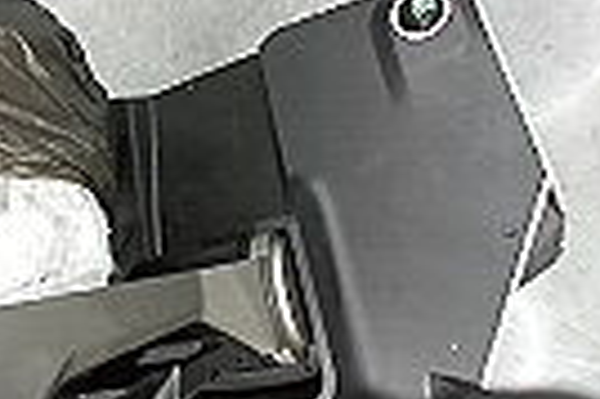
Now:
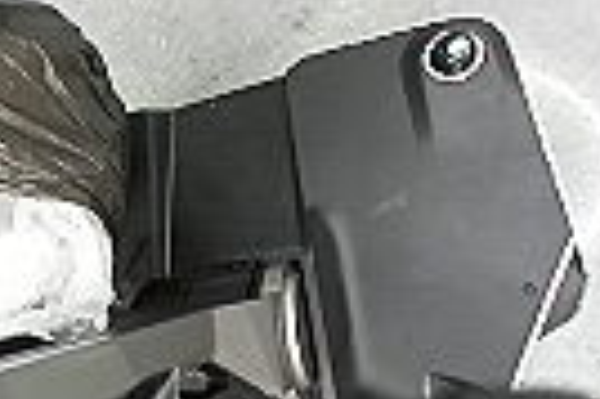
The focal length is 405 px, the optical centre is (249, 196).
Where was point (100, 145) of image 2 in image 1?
[86, 127]
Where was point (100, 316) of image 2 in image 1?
[100, 283]
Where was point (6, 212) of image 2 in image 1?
[2, 198]
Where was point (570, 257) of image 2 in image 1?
[546, 199]
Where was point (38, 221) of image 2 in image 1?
[33, 203]
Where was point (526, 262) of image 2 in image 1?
[504, 207]
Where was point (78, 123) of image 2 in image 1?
[62, 106]
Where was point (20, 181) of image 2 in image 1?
[11, 163]
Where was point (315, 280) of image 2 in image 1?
[302, 243]
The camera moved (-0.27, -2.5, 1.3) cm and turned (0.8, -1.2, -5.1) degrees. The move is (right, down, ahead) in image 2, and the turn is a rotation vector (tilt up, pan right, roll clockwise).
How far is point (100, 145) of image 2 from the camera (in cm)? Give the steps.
In image 1: (86, 127)
Lens distortion: small
Corrected for the turn = (86, 127) rotated by (-0.8, 1.2, 5.1) degrees = (103, 120)
Disparity in y = 120 - 145 = -25 px
Pixels from centre = 120 - 196 = -76 px
Depth = (focal length * move down - pixels from centre * move ahead) / disparity = (405 * (-2.5) - (-76) * 1.3) / (-25) = (-1012.5 - (-98.8)) / (-25) = -913.7 / (-25) = 36.5 cm
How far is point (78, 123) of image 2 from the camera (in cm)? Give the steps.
In image 1: (62, 106)
Lens distortion: small
Corrected for the turn = (62, 106) rotated by (-0.8, 1.2, 5.1) degrees = (81, 97)
Disparity in y = 97 - 123 = -26 px
Pixels from centre = 97 - 196 = -99 px
Depth = (focal length * move down - pixels from centre * move ahead) / disparity = (405 * (-2.5) - (-99) * 1.3) / (-26) = (-1012.5 - (-128.7)) / (-26) = -883.8 / (-26) = 34.0 cm
